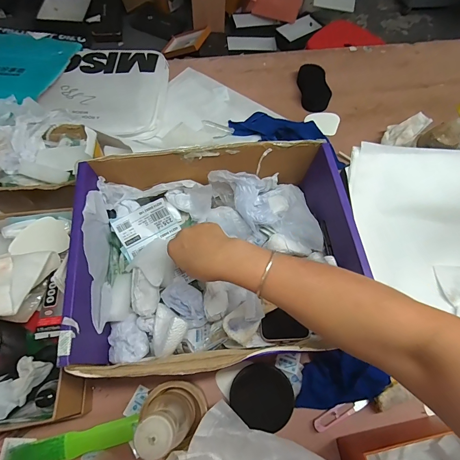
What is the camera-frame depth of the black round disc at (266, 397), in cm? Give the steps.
Edges: (263, 362), (263, 431)
Physical size parallel to the image plane ≈ 10.7 cm
Size in the image = 431 − 362 = 69 px
Focal length ≈ 300 px
Distance from the camera = focal length × physical size ÷ size in the image = 300 × 10.7 ÷ 69 = 46.5 cm
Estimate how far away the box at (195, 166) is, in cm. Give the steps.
Edges: (67, 272), (372, 272)
Physical size parallel to the image plane ≈ 48.2 cm
Size in the image = 372 − 67 = 305 px
Distance from the camera = focal length × physical size ÷ size in the image = 300 × 48.2 ÷ 305 = 47.4 cm
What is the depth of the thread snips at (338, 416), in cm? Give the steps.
Edges: (315, 429), (367, 400)
Physical size parallel to the image plane ≈ 9.4 cm
Size in the image = √((367 − 315)² + (429 − 400)²) = 60 px
Distance from the camera = focal length × physical size ÷ size in the image = 300 × 9.4 ÷ 60 = 47.0 cm
